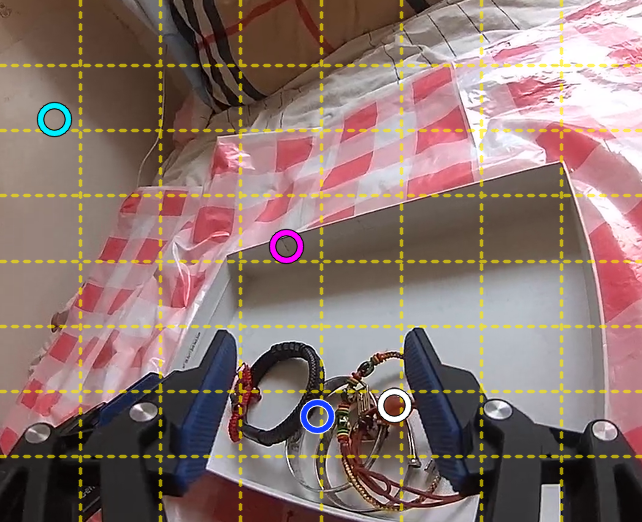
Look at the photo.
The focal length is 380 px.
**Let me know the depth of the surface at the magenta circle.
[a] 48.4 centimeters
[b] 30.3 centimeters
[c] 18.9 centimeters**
[b]

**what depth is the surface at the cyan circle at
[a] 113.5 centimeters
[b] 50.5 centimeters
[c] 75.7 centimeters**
[c]

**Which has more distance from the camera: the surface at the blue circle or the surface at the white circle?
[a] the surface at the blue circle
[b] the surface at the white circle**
[a]

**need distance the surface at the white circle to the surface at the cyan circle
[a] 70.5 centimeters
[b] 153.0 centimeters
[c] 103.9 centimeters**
[c]

